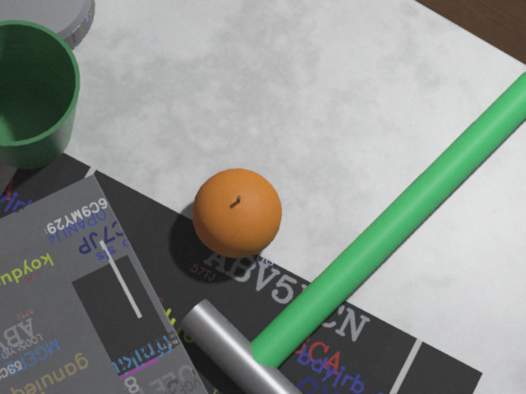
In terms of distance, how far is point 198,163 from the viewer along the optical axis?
0.967 metres

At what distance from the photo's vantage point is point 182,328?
0.915 meters

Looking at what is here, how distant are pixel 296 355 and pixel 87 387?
0.145 m

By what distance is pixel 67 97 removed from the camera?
94.0 cm

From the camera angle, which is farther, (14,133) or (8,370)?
(14,133)

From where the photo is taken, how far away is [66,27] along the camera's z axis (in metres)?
0.955

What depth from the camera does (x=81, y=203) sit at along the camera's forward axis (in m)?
0.927

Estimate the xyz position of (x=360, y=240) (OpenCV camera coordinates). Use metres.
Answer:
(0.068, 0.030, 0.933)

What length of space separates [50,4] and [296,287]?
267 millimetres

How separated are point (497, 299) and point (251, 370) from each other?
18.6 centimetres

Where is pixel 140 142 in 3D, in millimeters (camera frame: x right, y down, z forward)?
(-88, -39, 969)

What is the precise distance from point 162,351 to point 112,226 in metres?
0.094

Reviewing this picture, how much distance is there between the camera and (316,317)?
91.5cm

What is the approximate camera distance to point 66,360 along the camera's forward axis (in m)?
0.896

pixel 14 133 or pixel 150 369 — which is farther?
pixel 14 133

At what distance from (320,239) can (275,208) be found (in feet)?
0.191

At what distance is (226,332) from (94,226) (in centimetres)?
11.6

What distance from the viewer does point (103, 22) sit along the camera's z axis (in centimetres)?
99.5

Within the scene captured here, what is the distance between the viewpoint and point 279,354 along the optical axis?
0.906m

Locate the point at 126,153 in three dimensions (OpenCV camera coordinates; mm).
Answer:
(-98, -32, 966)
